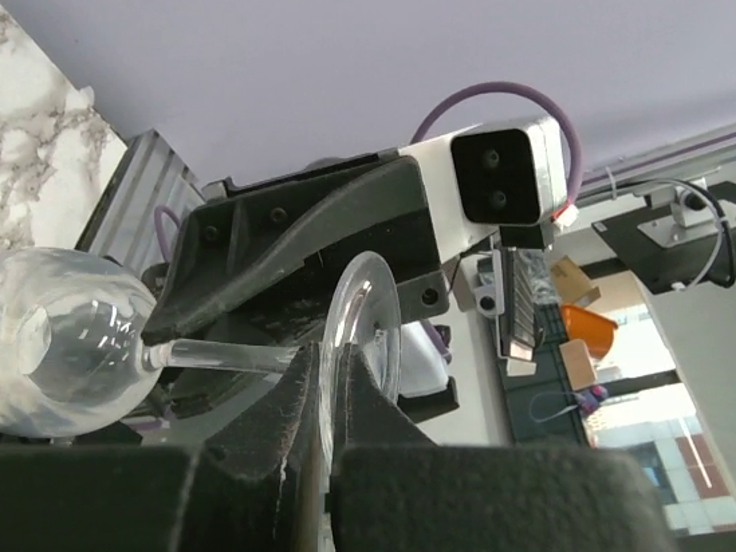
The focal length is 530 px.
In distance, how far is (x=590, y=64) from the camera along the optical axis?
593 millimetres

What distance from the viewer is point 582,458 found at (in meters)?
0.03

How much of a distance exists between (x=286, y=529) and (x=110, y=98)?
674 mm

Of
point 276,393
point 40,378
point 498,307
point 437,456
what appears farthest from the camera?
point 498,307

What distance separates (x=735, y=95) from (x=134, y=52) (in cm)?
69.2

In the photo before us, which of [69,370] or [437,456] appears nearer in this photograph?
[437,456]

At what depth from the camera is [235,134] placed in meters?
0.66

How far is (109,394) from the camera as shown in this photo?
0.16m

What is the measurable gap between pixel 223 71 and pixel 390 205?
46.9cm

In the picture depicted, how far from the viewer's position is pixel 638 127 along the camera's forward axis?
2.149 ft

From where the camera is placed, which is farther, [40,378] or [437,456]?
[40,378]

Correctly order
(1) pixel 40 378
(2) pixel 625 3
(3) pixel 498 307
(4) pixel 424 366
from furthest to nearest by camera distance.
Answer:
1. (3) pixel 498 307
2. (2) pixel 625 3
3. (4) pixel 424 366
4. (1) pixel 40 378

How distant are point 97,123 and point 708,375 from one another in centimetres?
272.3

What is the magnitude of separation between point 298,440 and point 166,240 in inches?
23.34

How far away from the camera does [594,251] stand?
9.440 feet

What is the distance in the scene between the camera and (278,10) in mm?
548

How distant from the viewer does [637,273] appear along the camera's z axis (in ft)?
2.14

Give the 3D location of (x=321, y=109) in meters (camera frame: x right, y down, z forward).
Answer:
(-0.057, -0.201, 0.637)

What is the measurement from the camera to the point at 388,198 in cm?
21.4

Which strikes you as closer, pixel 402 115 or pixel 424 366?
pixel 424 366

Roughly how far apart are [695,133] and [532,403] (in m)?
1.83

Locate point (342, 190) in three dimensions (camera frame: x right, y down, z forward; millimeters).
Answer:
(-10, -33, 202)

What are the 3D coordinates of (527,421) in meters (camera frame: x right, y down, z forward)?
(0.693, 0.633, 2.277)
